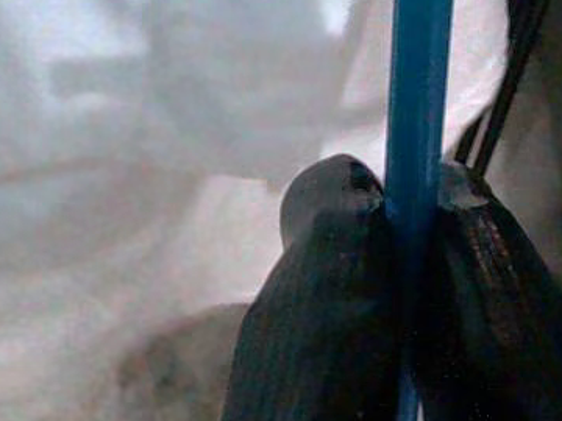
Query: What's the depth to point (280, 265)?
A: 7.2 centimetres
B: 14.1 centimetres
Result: A
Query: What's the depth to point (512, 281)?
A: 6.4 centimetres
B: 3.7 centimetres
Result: A
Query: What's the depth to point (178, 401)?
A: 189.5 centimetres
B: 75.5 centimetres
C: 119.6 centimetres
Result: B
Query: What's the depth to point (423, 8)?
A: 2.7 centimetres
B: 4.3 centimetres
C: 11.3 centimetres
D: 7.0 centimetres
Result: D
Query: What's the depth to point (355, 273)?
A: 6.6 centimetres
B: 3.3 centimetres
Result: A
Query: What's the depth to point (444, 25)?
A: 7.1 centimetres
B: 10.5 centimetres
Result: A
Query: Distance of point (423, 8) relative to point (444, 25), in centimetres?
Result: 0.3 centimetres
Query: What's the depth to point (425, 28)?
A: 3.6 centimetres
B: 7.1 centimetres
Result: B
